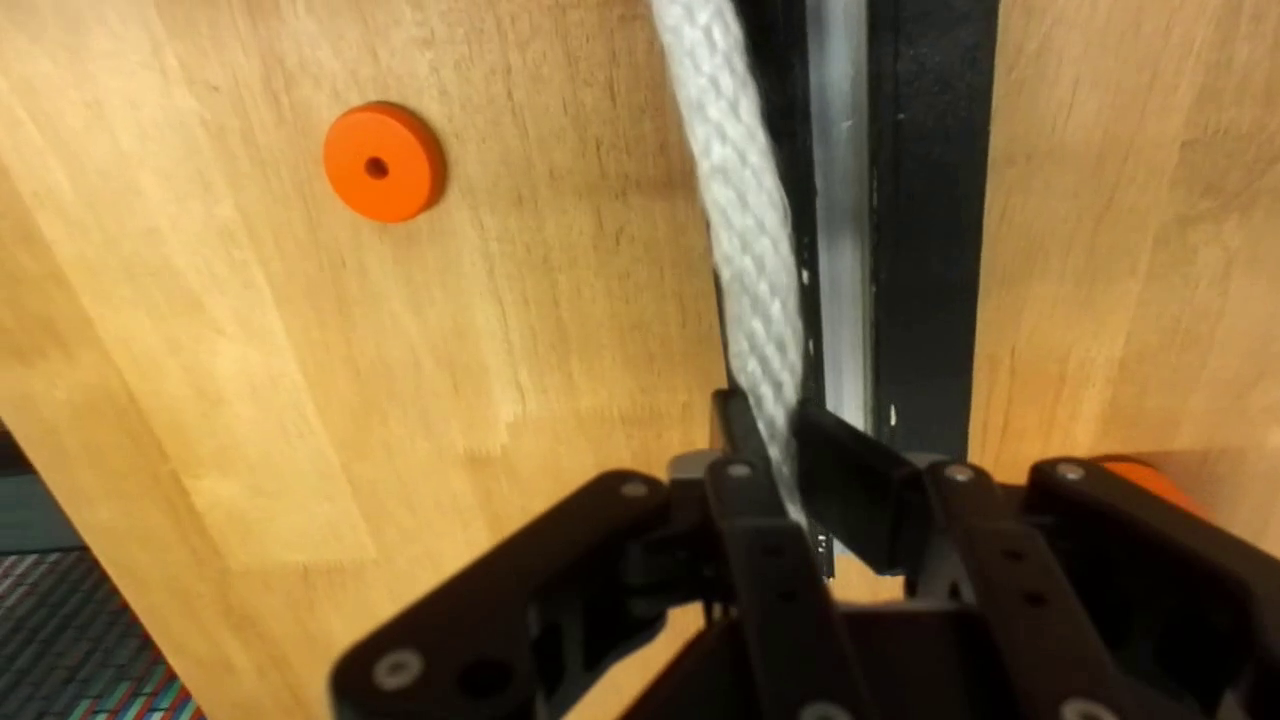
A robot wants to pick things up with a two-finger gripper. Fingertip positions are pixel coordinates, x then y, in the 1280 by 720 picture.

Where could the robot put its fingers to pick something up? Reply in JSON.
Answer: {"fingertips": [[322, 81], [450, 233]]}

